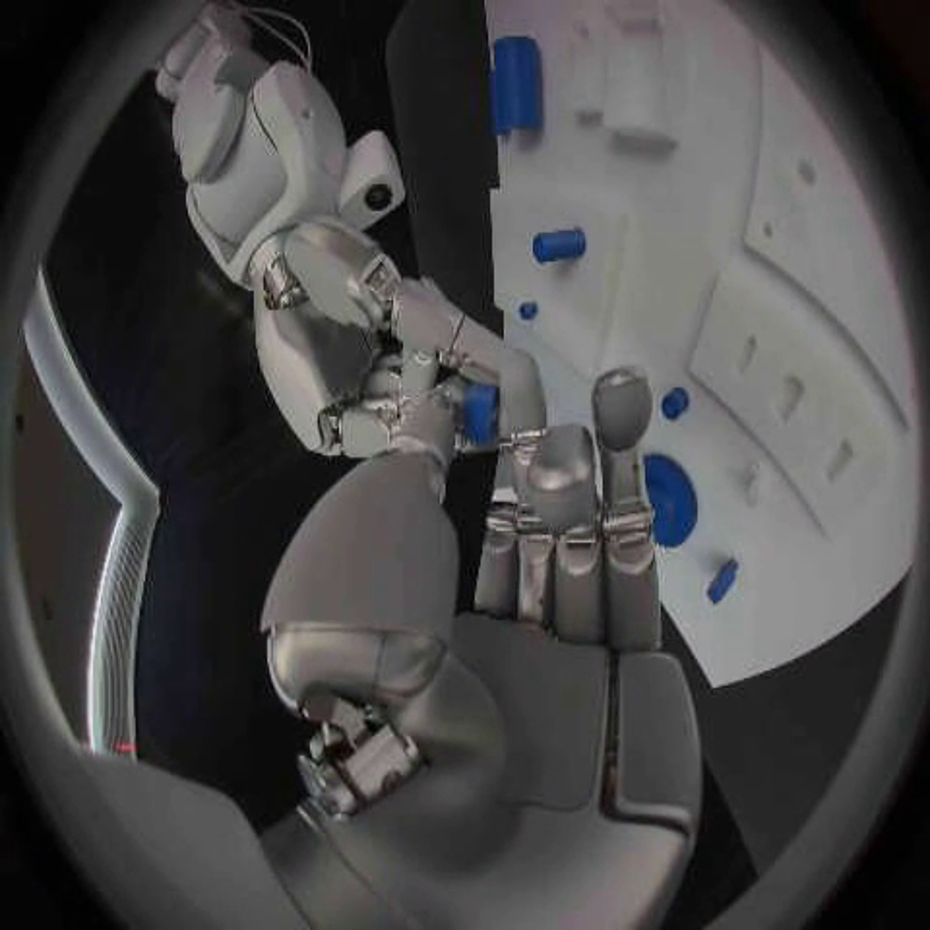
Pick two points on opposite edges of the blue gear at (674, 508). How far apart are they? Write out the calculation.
True span ≈ 5.4 cm
Edge pixels: (665, 455), (680, 543)
Apparent span = √((680 - 665)² + (543 - 455)²) = 89 px
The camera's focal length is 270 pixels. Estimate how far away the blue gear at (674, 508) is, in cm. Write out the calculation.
Depth = focal length · true span / apparent span = 270 · 5.4 / 89 = 16.4 cm
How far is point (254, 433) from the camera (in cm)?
105.4
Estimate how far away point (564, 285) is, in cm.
18.1
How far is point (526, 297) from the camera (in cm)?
23.2
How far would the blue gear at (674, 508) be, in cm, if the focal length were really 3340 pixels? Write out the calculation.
Depth = focal length · true span / apparent span = 3340 · 5.4 / 89 = 202.7 cm
